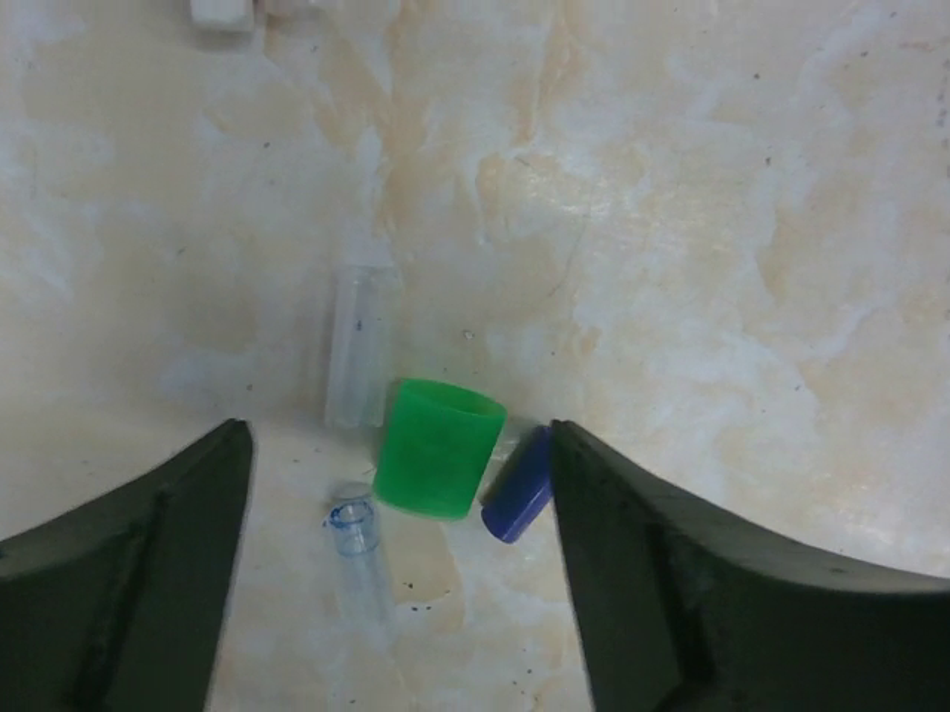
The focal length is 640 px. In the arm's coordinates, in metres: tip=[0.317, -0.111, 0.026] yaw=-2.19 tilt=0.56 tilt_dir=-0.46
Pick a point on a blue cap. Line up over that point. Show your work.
Blue cap: at (517, 503)
Going straight down, the gripper lands at: (401, 428)
Gap right in the image: about 0.030 m
Gap up in the image: about -0.021 m
Image right, in the arm's axes = (cos(yaw), sin(yaw)) = (cos(-2.19), sin(-2.19)) = (-0.580, -0.814)
Image up, in the arm's axes = (-sin(yaw), cos(yaw)) = (0.814, -0.580)
Move = gap right * image right + gap up * image up = 0.030 * (-0.580, -0.814) + (-0.021) * (0.814, -0.580) = (-0.034, -0.012) m
Target = tip + move = (0.317, -0.111) + (-0.034, -0.012) = (0.283, -0.123) m
Length of the move = sqrt((-0.034)^2 + (-0.012)^2) = 0.036 m
Lined up before moving (within 0.02 m)? 0.036 >= 0.02, so no
